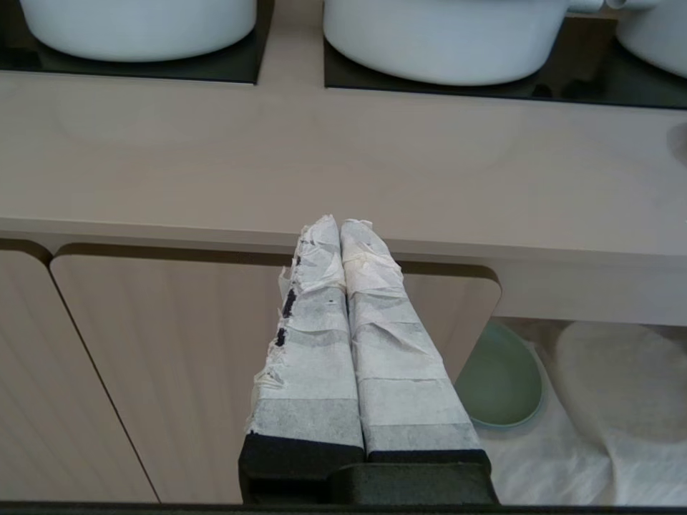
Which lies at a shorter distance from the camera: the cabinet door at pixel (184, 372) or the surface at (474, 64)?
The cabinet door at pixel (184, 372).
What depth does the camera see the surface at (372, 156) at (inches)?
18.6 inches.
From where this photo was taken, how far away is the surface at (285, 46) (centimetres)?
66.0 centimetres.
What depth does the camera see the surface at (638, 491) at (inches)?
30.7 inches.
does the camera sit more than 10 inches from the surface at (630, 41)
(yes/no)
Yes.
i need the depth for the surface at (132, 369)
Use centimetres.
49.4 centimetres.
